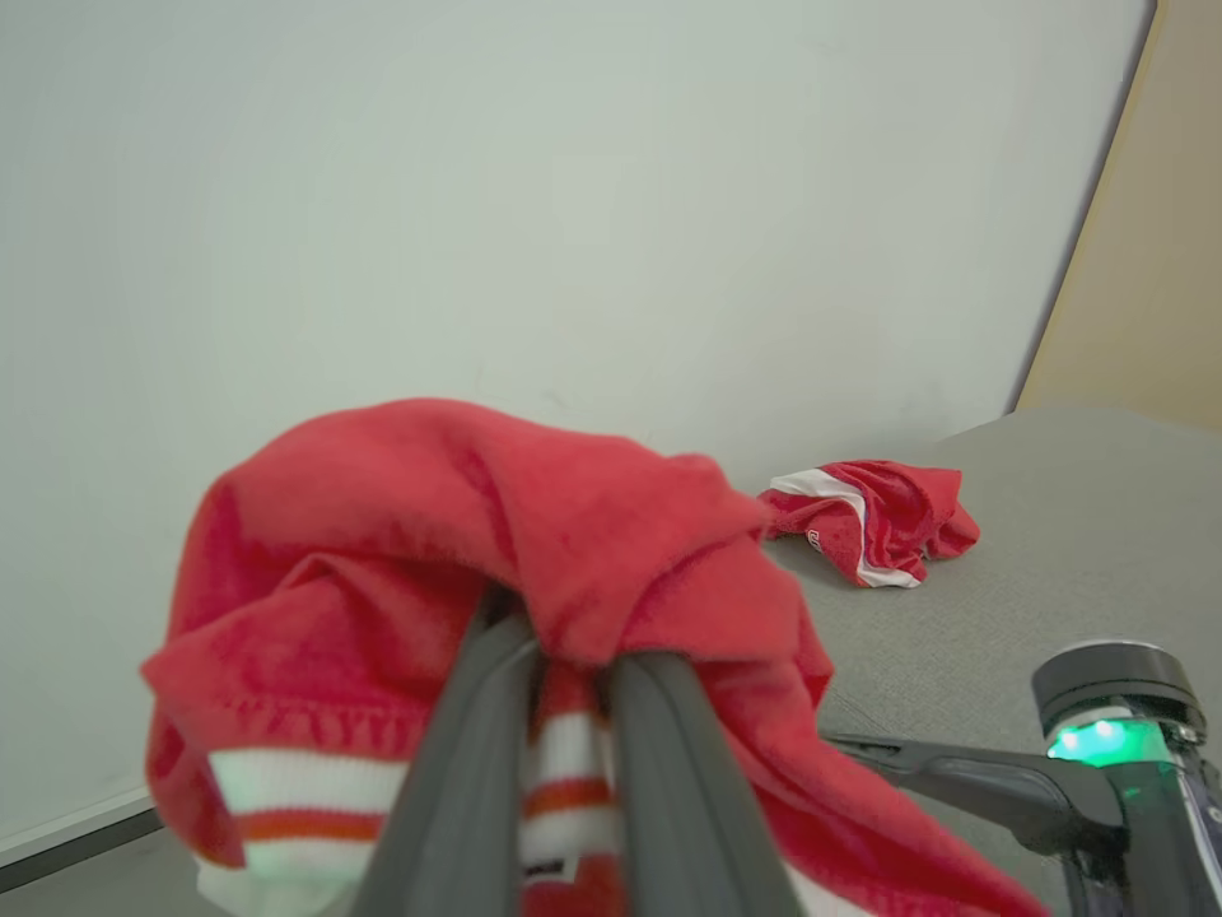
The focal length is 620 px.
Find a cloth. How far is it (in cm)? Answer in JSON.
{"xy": [877, 511], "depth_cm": 58.9}
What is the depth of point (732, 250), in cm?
84.8
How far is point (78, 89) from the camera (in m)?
0.437
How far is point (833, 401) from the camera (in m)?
1.131
